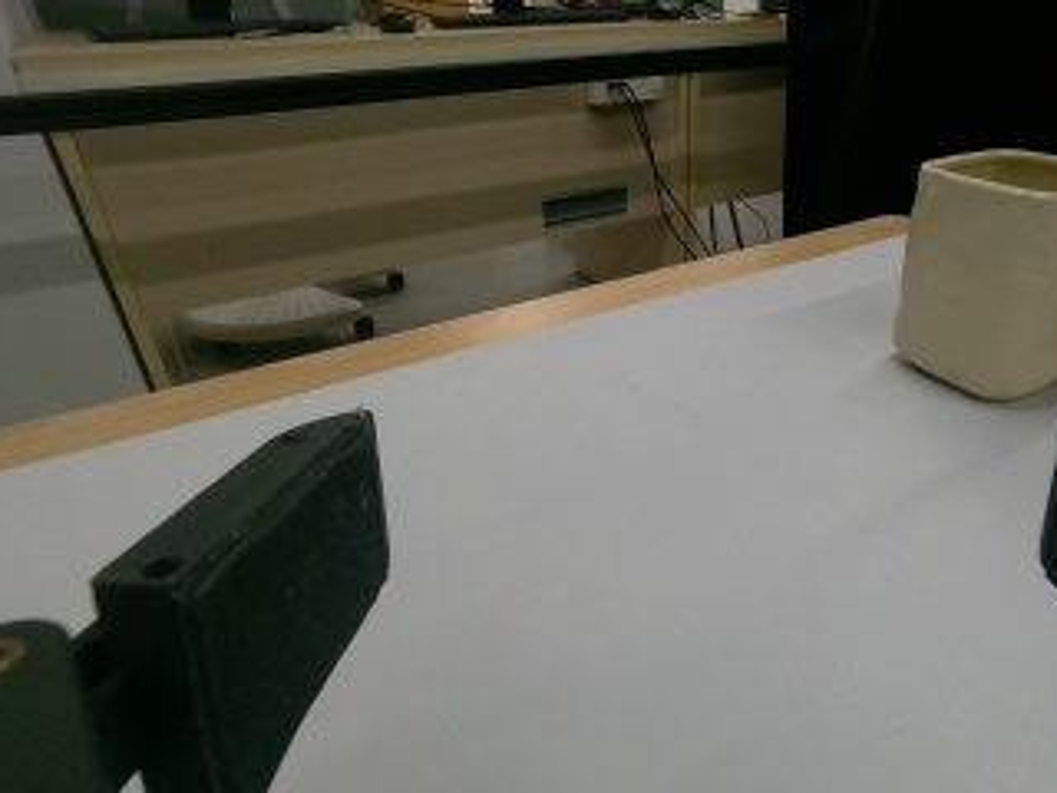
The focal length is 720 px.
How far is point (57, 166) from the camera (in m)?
1.06
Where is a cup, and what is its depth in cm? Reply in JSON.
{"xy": [1015, 229], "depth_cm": 31.6}
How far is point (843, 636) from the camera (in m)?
0.24
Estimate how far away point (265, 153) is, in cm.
119.5
